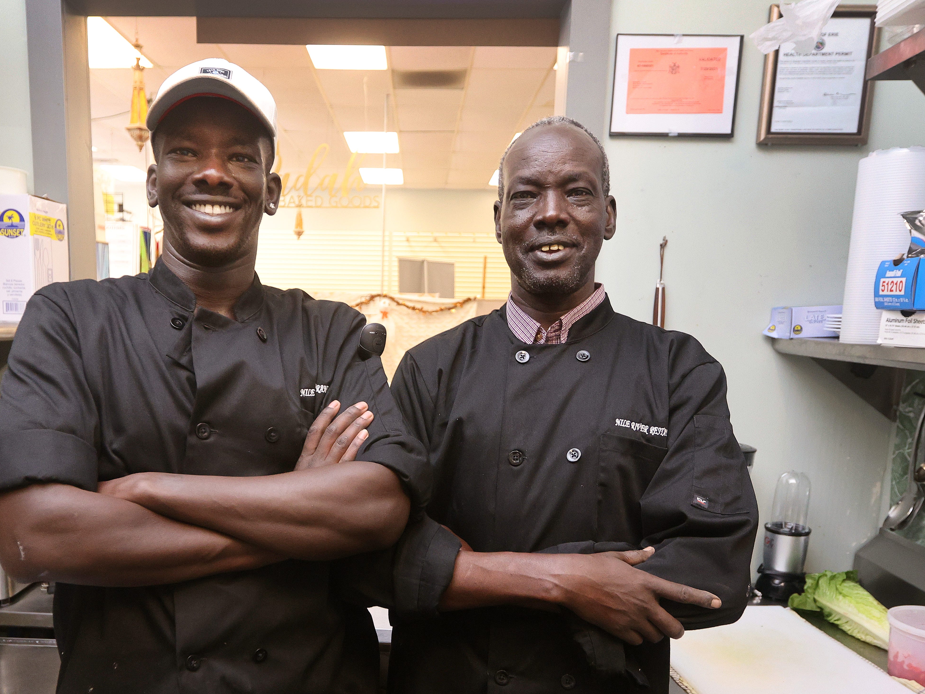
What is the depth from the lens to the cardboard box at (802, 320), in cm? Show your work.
Edge pixels: (763, 329), (839, 329)
Real span across the view ≈ 18.2 cm
Span in pixels = 839 - 763 = 76 px
Focal length ≈ 780 px
Distance = focal length * real span / span in pixels = 780 * 18.2 / 76 = 186.8 cm
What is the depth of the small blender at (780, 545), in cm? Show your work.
Edge pixels: (797, 471), (778, 603)
Real span across the view ≈ 34.2 cm
Span in pixels = sqrt((797 - 778)^2 + (603 - 471)^2) = 133 px
Distance = focal length * real span / span in pixels = 780 * 34.2 / 133 = 200.6 cm
